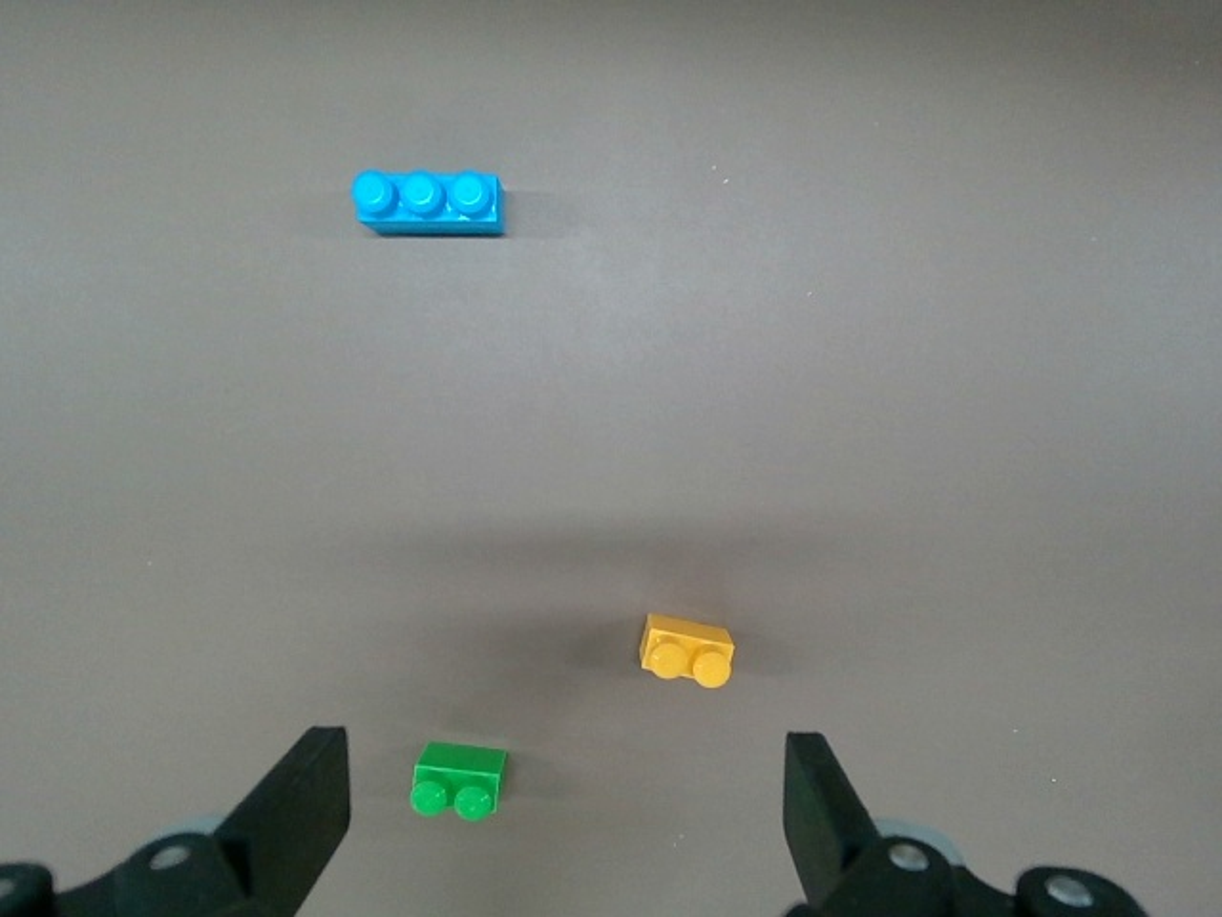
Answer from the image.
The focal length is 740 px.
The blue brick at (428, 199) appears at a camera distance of 47.8 centimetres.
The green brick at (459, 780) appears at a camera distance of 53.3 centimetres.
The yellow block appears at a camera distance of 52.5 centimetres.
